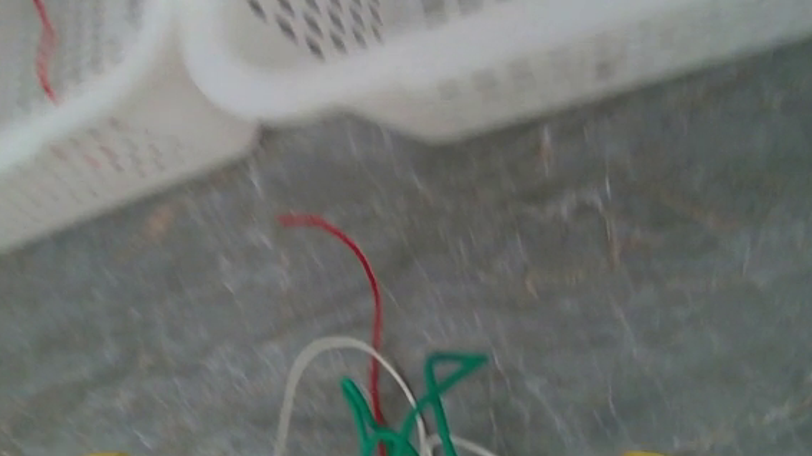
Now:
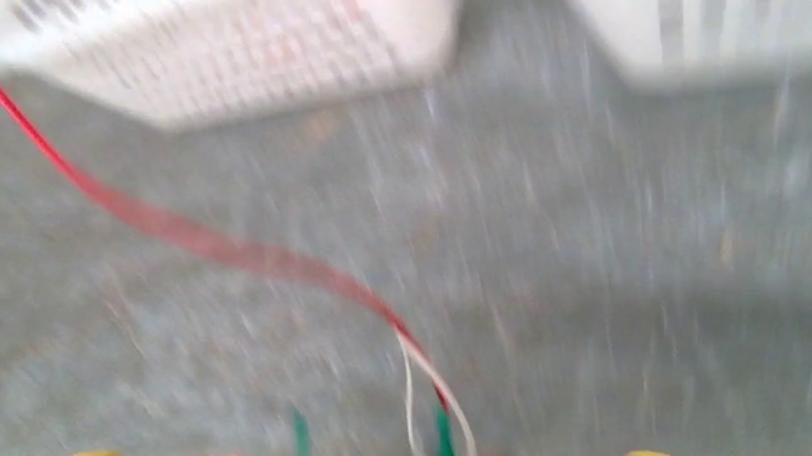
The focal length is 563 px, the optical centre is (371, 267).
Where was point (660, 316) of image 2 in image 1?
[492, 356]
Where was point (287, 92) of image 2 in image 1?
[114, 200]
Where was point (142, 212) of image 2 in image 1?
[6, 345]
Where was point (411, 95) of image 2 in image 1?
[235, 173]
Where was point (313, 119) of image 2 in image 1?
[150, 216]
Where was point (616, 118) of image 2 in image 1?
[420, 173]
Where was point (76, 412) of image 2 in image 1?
out of view
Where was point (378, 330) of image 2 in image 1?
[265, 420]
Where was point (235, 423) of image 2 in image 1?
out of view
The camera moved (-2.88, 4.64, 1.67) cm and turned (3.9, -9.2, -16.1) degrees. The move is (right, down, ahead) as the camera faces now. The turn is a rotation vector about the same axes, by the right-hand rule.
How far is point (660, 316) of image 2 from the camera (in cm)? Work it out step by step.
Same point in image 1: (492, 356)
Lens distortion: small
Corrected for the turn = (492, 356) rotated by (-3.9, 9.2, 16.1) degrees = (555, 446)
Parallax in y = 446 - 316 = 130 px
Pixels from centre = 446 - 267 = 179 px
Depth = (focal length * move down - pixels from centre * move ahead) / parallax = (563 * 4.64 - 179 * 1.67) / 130 = (2612.32 - 298.93) / 130 = 2313.39 / 130 = 17.8 cm
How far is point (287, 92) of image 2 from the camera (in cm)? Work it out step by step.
Same point in image 1: (114, 200)
Lens distortion: small
Corrected for the turn = (114, 200) rotated by (-3.9, 9.2, 16.1) degrees = (238, 189)
Parallax in y = 189 - 92 = 97 px
Pixels from centre = 189 - 267 = -78 px
Depth = (focal length * move down - pixels from centre * move ahead) / parallax = (563 * 4.64 - (-78) * 1.67) / 97 = (2612.32 - (-130.26)) / 97 = 2742.58 / 97 = 28.3 cm
